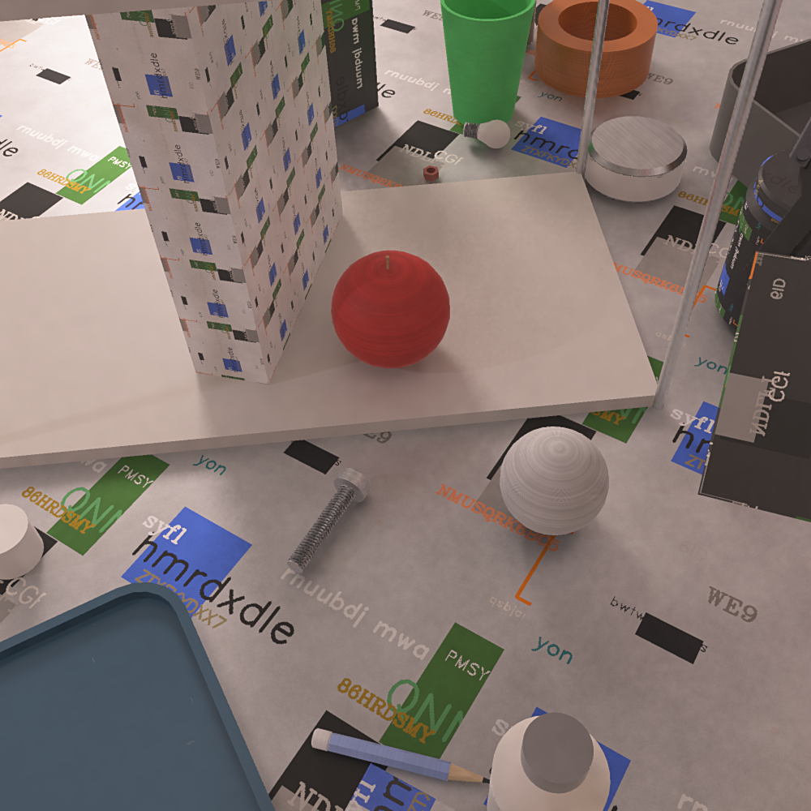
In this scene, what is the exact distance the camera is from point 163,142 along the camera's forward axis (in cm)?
50.6

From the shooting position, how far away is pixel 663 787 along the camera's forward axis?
1.583 ft

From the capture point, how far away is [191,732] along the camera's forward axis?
0.506m

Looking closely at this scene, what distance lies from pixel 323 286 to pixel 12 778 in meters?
0.397

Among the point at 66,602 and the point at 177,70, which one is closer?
the point at 177,70

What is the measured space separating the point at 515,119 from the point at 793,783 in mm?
620

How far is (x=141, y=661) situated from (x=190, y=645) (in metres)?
0.029

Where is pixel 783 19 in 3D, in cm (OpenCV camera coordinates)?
(40.2, -41.0, 97.6)

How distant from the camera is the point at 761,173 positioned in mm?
617

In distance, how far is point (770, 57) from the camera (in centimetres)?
80.5

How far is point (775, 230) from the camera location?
34.3cm

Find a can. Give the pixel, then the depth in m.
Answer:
(635,159), 0.771 m

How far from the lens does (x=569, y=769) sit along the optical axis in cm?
38.4

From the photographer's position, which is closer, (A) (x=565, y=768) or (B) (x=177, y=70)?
(A) (x=565, y=768)

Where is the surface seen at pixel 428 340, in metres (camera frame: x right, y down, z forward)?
(0.016, -0.044, 0.621)

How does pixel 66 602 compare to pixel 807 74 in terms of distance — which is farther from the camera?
pixel 807 74

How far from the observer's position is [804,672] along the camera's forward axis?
1.705ft

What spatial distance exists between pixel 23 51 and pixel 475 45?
0.510 metres
